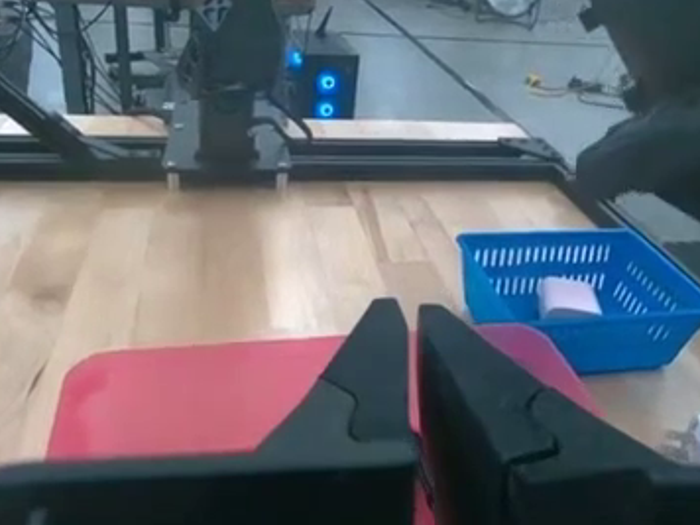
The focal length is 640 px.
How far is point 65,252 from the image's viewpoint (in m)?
0.523

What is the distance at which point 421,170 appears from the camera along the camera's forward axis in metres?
0.698

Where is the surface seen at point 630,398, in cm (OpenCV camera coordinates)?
(18.7, 9.0, 42.3)

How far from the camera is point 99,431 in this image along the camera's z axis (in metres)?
0.333

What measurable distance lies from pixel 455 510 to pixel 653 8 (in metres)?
0.253

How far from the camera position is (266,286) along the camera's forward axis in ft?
1.653

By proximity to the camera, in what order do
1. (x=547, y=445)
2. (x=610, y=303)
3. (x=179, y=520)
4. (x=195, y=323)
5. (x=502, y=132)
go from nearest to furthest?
(x=179, y=520), (x=547, y=445), (x=195, y=323), (x=610, y=303), (x=502, y=132)

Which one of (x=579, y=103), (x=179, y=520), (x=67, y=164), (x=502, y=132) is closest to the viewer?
(x=179, y=520)

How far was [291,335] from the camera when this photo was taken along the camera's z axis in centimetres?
45.6

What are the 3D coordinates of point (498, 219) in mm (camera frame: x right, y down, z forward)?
(148, -43, 632)

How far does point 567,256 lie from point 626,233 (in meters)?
0.054

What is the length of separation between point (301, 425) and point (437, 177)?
65.5 centimetres

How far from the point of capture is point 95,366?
0.320 meters

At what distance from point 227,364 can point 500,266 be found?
24.2 cm

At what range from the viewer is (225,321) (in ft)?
1.520

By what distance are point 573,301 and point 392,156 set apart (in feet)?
1.023

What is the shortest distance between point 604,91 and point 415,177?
362.5 centimetres

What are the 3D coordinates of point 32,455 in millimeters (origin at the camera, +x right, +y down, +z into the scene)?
(-169, 103, 350)

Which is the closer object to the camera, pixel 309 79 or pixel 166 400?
pixel 166 400

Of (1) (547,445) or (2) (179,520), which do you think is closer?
(2) (179,520)

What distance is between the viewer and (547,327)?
39.7 centimetres

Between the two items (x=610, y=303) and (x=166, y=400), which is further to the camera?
(x=610, y=303)

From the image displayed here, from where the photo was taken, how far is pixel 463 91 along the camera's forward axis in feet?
11.455
